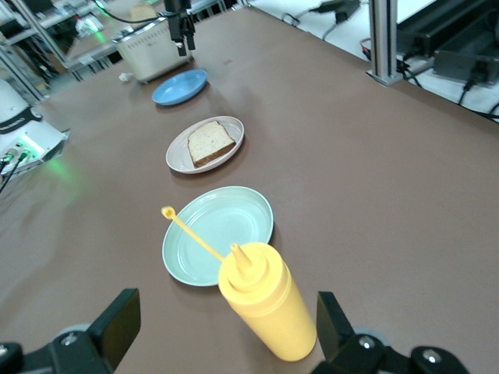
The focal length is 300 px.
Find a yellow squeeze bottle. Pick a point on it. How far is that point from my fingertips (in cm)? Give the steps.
Where the fingertips would meet: pixel (231, 298), depth: about 16.4 cm
Yellow squeeze bottle: pixel (257, 284), depth: about 24.2 cm
Forward = object depth - fingertip depth = 24.2 - 16.4 = 7.8 cm
Right of the fingertips: about 1.6 cm
Down from the fingertips: about 1.8 cm
Distance = sqrt(forward^2 + right^2 + down^2) = sqrt(7.8^2 + 1.6^2 + 1.8^2) = 8.2 cm
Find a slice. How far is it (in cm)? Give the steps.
Pixel: (210, 142)
Edges: (189, 152), (227, 132)
Span in the image = sqrt((227 - 189)^2 + (152 - 132)^2) = 43 px
True span: about 10.1 cm
Depth = focal length * true span / span in the image = 300 * 10.1 / 43 = 70.5 cm
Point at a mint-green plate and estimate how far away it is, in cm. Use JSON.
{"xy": [226, 216], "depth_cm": 54.3}
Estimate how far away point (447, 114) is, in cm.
55.0
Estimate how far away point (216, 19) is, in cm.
153.8
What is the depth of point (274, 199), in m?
0.546
